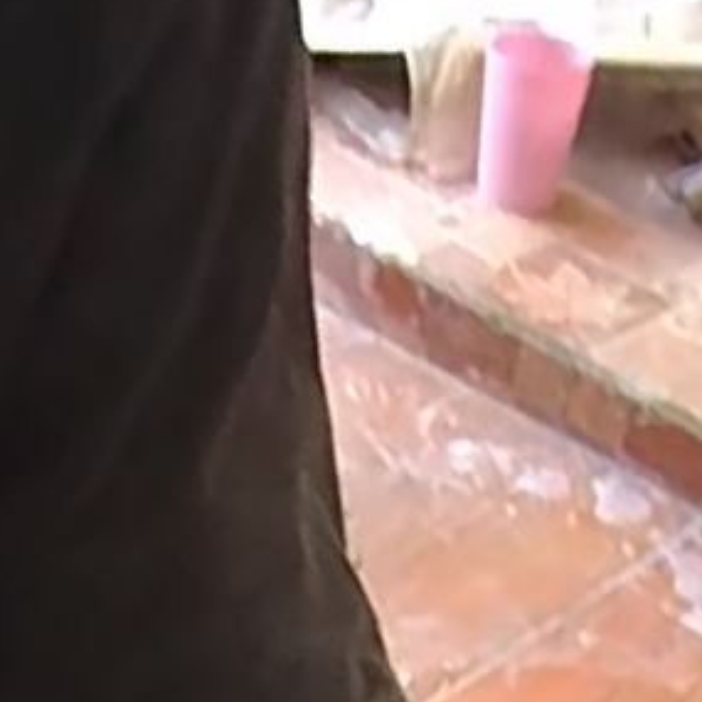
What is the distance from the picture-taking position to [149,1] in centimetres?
21.6

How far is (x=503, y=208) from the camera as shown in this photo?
1.167 meters

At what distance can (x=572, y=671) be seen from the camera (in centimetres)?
79.1

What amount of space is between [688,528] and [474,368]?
206mm

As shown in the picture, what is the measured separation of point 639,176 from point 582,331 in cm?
26.1

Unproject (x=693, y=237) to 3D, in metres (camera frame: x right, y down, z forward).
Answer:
(0.267, -0.088, 1.174)

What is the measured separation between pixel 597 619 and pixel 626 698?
0.068 meters

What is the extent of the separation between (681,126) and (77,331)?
112.4 centimetres

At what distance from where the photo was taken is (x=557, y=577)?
0.872 metres

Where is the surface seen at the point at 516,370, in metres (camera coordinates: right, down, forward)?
(0.113, 0.014, 1.022)

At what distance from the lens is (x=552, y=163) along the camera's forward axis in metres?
1.139

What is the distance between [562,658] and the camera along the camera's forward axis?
2.632 ft

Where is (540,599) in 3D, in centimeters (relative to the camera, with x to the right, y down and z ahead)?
(10.9, 14.3, 85.2)

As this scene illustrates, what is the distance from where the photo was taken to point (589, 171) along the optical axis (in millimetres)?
1261

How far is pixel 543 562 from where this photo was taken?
0.880m

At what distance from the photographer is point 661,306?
1057 millimetres
